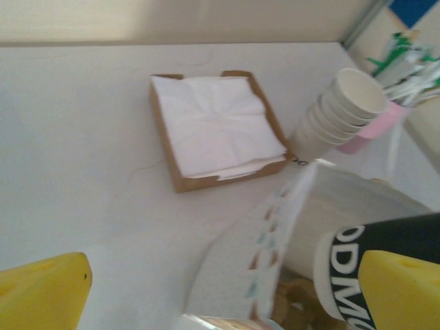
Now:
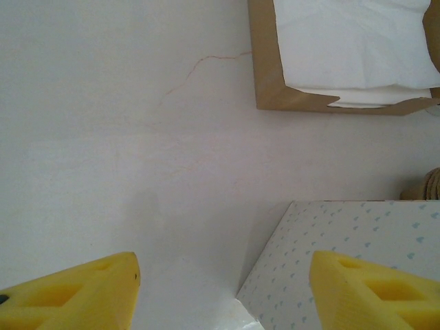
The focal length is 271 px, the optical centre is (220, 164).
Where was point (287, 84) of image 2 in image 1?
[184, 176]
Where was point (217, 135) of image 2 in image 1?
[152, 216]
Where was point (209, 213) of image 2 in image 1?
[155, 268]
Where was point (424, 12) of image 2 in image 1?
[265, 113]
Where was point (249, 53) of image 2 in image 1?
[164, 160]
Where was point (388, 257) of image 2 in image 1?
[227, 252]
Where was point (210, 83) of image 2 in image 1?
[141, 185]
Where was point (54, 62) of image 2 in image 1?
[39, 196]
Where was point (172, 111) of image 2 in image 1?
[119, 208]
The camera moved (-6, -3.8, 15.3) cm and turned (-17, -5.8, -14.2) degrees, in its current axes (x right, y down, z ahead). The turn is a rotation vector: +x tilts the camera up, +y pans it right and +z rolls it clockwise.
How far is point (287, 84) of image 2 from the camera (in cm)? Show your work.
In image 1: (184, 176)
Lens distortion: small
Corrected for the turn = (184, 176) rotated by (17, 5.8, 14.2) degrees = (219, 89)
Disparity in x = 219 − 287 = -68 px
Pixels from centre = 219 − 220 = -1 px
Depth = (focal length × move right − pixels from centre × move ahead) ÷ disparity = (271 × (-6) − (-1) × 15.3) ÷ (-68) = (-1626 − (-15.3)) ÷ (-68) = -1610.7 ÷ (-68) = 23.7 cm
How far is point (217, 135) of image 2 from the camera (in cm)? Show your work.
In image 1: (152, 216)
Lens distortion: small
Corrected for the turn = (152, 216) rotated by (17, 5.8, 14.2) degrees = (180, 121)
Disparity in x = 180 − 217 = -37 px
Pixels from centre = 180 − 220 = -40 px
Depth = (focal length × move right − pixels from centre × move ahead) ÷ disparity = (271 × (-6) − (-40) × 15.3) ÷ (-37) = (-1626 − (-612)) ÷ (-37) = -1014 ÷ (-37) = 27.4 cm
